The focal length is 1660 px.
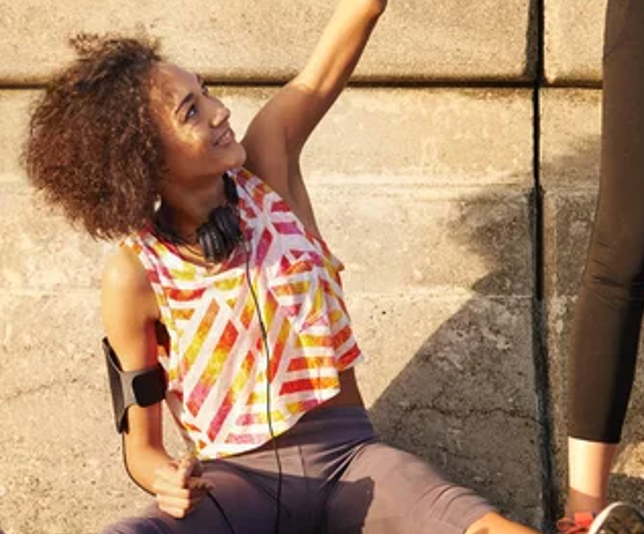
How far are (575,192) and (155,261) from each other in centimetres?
152

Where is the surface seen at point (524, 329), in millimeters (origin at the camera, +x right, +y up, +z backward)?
(596, -183, -4866)

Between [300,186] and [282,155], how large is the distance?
0.12m

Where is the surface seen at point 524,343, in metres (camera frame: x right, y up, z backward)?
(0.59, -0.22, -4.85)

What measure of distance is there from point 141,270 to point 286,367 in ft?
1.40

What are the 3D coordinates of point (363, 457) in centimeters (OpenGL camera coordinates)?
(10, -46, -398)

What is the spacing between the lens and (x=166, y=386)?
13.4ft

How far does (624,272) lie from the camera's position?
3988 millimetres

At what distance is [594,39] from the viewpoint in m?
5.01

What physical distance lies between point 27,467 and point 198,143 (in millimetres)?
1307

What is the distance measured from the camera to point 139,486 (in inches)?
169

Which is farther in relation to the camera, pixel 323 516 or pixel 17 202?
pixel 17 202

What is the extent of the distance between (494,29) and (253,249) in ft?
4.60

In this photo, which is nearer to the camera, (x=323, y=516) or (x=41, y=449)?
(x=323, y=516)

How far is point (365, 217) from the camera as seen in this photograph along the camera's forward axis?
5.04 metres

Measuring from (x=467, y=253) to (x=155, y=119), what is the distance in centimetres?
133

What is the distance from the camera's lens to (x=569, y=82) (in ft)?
16.7

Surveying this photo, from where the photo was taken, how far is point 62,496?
15.5 ft

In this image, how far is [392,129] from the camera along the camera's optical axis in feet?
16.8

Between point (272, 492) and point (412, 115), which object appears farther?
point (412, 115)

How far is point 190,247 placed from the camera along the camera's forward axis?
408cm
